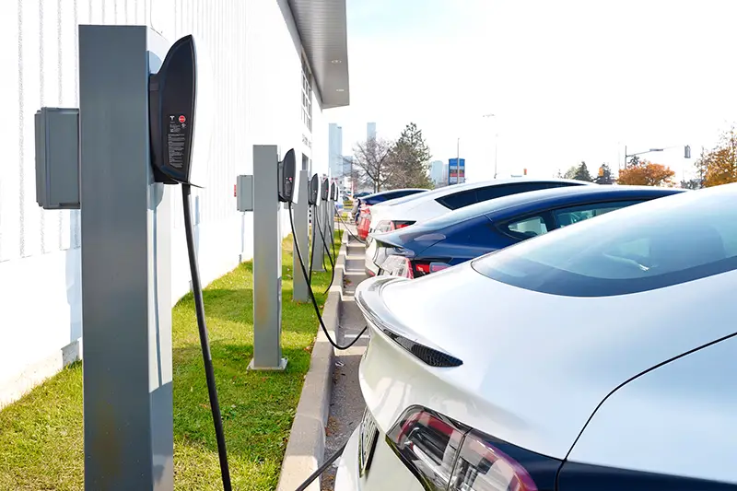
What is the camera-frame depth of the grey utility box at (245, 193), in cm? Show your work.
Edges: (244, 174), (244, 212)
Actual size across the view: about 32.5 cm
Size in pixels = 212 - 174 = 38 px
Focal length: about 610 px
Distance from the camera = focal length * actual size / size in pixels = 610 * 32.5 / 38 = 521.7 cm
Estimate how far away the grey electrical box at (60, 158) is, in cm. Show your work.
Edges: (56, 107), (56, 209)
Actual size across the view: about 33.7 cm
Size in pixels = 209 - 107 = 102 px
Distance from the camera = focal length * actual size / size in pixels = 610 * 33.7 / 102 = 201.5 cm
